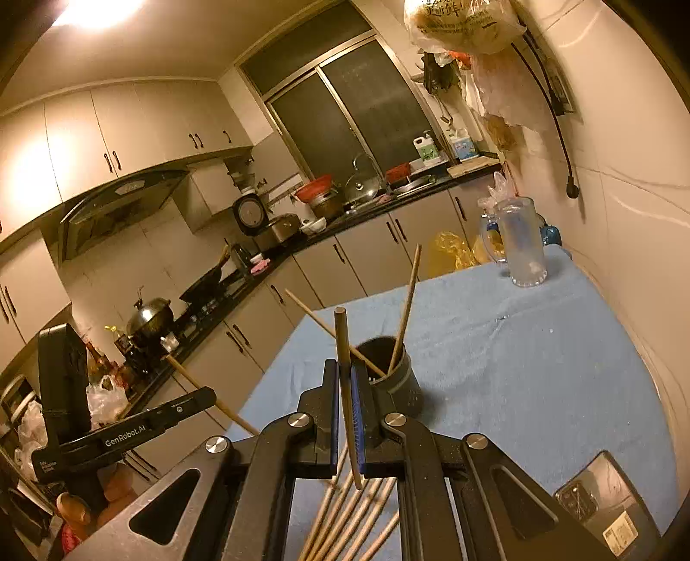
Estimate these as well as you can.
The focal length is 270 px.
Along the depth axis, the spot at pixel column 249, row 276 lies beyond the spot at pixel column 422, row 317 by 3.6 feet.
The distance between the camera and the spot at pixel column 404, row 263 comes out to 5.1 feet.
The distance from the camera to the spot at pixel column 525, row 328 is 1.1 feet.
The spot at pixel column 314, row 115 lies at a distance from the spot at pixel column 268, row 162 of about 1.8 feet.
